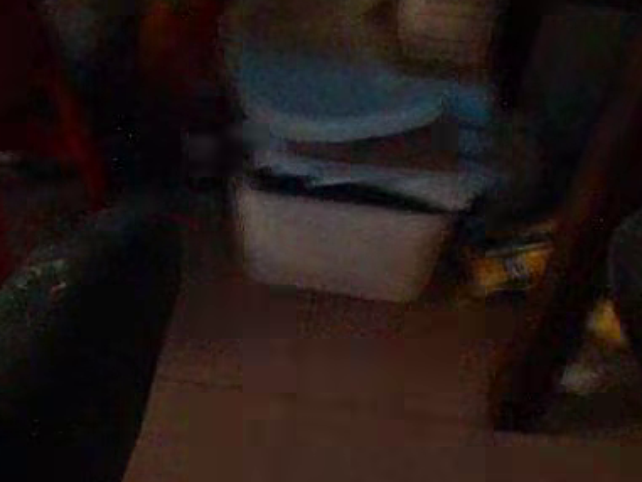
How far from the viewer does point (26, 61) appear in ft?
2.744

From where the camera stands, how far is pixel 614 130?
0.555 m

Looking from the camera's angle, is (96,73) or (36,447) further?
(96,73)

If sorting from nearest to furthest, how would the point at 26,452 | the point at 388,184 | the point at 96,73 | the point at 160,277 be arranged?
1. the point at 26,452
2. the point at 160,277
3. the point at 388,184
4. the point at 96,73

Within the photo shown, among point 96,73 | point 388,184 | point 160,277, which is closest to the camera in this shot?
point 160,277

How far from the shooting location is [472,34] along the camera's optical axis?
94.8 cm

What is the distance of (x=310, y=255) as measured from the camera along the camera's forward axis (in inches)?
36.93

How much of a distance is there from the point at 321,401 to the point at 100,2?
62.9 centimetres

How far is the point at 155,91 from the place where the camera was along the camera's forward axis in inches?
40.32

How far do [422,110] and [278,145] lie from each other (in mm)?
198

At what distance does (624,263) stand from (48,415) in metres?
0.078

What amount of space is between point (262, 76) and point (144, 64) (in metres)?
0.213

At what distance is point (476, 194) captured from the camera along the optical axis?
87.3cm

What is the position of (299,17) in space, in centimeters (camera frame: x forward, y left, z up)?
(102.1, 3.2, 33.6)

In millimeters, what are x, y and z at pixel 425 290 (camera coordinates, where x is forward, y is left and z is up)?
(1007, -154, -73)

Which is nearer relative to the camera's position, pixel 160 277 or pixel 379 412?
pixel 160 277

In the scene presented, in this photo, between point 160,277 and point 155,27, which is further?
point 155,27

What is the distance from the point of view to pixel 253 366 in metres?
0.907

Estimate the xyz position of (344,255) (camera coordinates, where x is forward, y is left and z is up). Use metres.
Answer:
(0.931, -0.033, -0.019)

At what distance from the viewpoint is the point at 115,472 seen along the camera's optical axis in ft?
0.268

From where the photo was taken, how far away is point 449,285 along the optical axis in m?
1.026

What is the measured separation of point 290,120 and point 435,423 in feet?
1.384

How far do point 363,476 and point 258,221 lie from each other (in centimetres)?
33.8
